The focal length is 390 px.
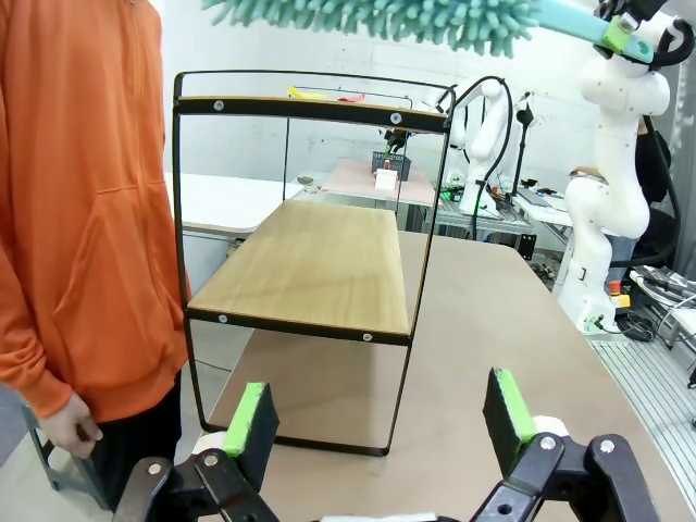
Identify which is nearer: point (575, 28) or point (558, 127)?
point (575, 28)

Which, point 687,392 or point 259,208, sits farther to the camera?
point 259,208

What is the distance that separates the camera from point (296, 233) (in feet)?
1.707

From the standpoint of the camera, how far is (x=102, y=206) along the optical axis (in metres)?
0.402

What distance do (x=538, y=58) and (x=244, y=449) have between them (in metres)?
3.952

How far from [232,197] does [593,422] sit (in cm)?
118.8

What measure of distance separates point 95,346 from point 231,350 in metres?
1.397

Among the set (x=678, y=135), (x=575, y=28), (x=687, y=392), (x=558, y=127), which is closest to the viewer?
(x=575, y=28)

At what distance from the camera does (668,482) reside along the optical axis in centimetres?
33.8

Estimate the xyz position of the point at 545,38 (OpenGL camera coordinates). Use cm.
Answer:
(175.4, 224.8, -286.7)

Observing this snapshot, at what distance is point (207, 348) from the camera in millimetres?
1764

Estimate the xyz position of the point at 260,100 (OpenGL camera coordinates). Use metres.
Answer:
(-0.069, 0.129, -0.255)

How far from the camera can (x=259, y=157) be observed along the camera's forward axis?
346.9 cm

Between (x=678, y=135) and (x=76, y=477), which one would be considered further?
(x=678, y=135)

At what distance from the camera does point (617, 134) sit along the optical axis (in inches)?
28.53

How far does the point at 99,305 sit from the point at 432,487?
45.2 centimetres

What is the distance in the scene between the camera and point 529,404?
0.488 metres

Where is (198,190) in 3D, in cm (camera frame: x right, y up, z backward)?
(-55.9, 31.9, -129.1)

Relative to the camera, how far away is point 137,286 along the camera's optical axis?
19.04 inches

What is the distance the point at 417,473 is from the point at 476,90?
1.914 m

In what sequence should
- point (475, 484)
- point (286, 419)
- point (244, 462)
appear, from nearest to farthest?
point (244, 462), point (475, 484), point (286, 419)

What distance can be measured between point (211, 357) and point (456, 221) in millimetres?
1392

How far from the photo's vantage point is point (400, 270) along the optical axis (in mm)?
447
